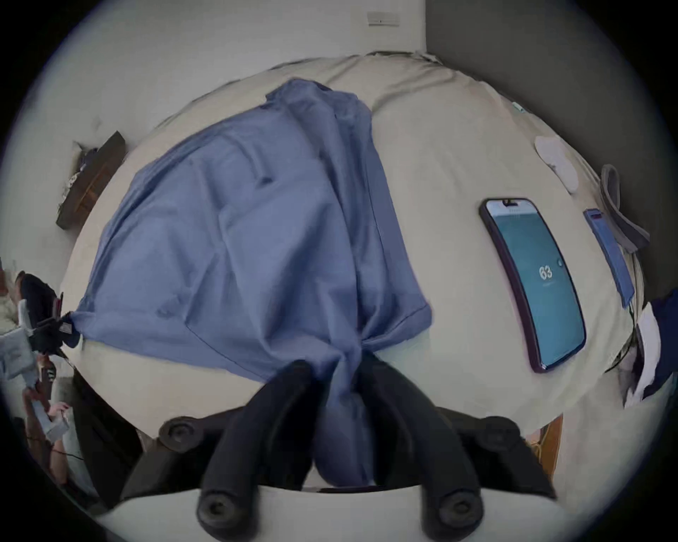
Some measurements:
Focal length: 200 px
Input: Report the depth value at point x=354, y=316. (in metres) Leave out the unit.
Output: 0.122
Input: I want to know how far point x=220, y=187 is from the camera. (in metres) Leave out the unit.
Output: 0.191
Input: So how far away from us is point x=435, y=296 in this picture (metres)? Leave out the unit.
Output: 0.132
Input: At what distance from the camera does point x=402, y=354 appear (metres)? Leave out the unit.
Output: 0.118
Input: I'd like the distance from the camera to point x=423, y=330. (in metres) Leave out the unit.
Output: 0.123
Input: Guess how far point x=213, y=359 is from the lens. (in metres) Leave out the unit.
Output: 0.127
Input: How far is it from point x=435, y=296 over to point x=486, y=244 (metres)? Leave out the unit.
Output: 0.073
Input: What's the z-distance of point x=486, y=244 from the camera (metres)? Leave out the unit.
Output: 0.142
